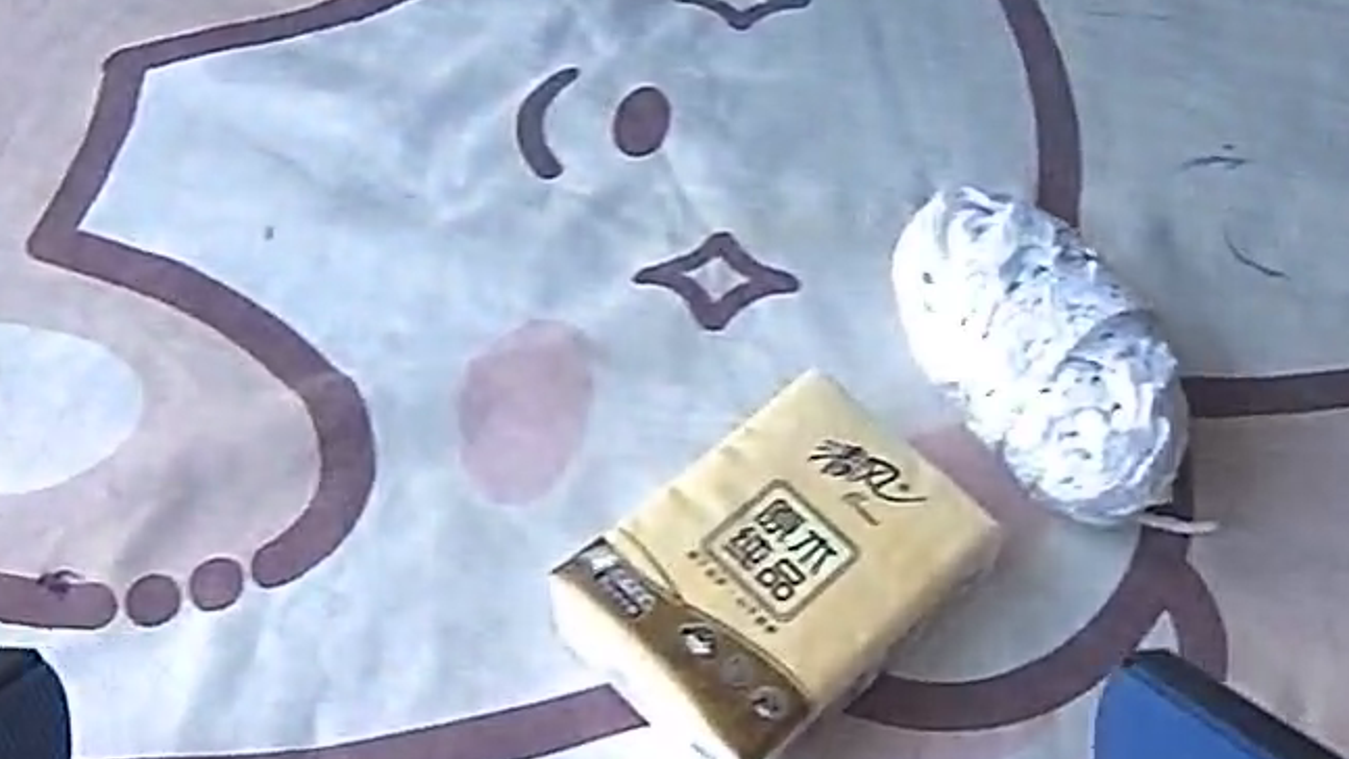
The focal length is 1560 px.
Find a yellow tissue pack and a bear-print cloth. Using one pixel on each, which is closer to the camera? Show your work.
Yellow tissue pack: pixel (766, 582), depth ~ 29.2 cm
Bear-print cloth: pixel (244, 167), depth ~ 39.0 cm
Comparison: 29.2 < 39.0
Closer to the camera: yellow tissue pack
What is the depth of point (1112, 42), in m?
0.425
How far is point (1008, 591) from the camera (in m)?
0.319
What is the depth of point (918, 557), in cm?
29.6
